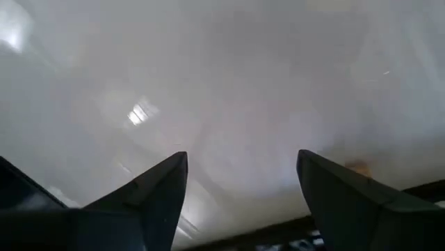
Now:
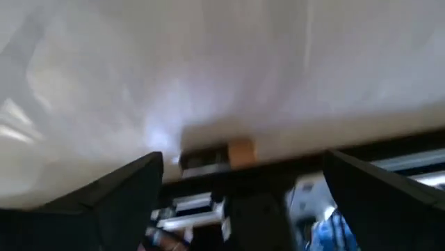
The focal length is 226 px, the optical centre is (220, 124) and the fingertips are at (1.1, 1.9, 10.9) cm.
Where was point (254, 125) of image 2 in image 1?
[361, 151]
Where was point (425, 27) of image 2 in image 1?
out of view
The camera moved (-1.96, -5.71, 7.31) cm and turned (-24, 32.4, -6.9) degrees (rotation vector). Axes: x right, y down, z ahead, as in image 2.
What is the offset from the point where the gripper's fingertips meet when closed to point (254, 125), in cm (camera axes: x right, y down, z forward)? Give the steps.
Match in image 1: (361, 151)
Lens distortion: small
Without the rotation = (361, 151) rotated by (24, -32.4, 6.9) degrees = (221, 63)
Disparity in y = 63 - 125 = -62 px
Pixels from centre = 63 - 124 = -61 px
Depth = (focal length * move down - pixels from centre * move ahead) / disparity = (226 * (-5.71) - (-61) * 7.31) / (-62) = (-1290.46 - (-445.91)) / (-62) = -844.55 / (-62) = 13.6 cm
Right of the camera = (x - centre x) * depth / focal length = (254 - 220) * 13.6 / 226 = 2.0 cm
Down from the camera = (y - centre y) * depth / focal length = (125 - 124) * 13.6 / 226 = 0.1 cm
Offset = (right, down, depth) - fingertips = (2.0, 0.1, 13.6) - (1.1, 1.9, 10.9) = (0.9, -1.8, 2.7) cm
Between the fingers? no
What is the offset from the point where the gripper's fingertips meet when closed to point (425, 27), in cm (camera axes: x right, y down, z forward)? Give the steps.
Match in image 1: out of view, so can't triangulate
Estimated depth ≈ 9.6 cm
Right of the camera = (x - centre x) * depth / focal length = (425 - 220) * 9.6 / 226 = 8.7 cm
Down from the camera = (y - centre y) * depth / focal length = (27 - 124) * 9.6 / 226 = -4.1 cm
Offset = (right, down, depth) - fingertips = (8.7, -4.1, 9.6) - (1.1, 1.9, 10.9) = (7.6, -6.0, -1.3) cm
Between the fingers? no
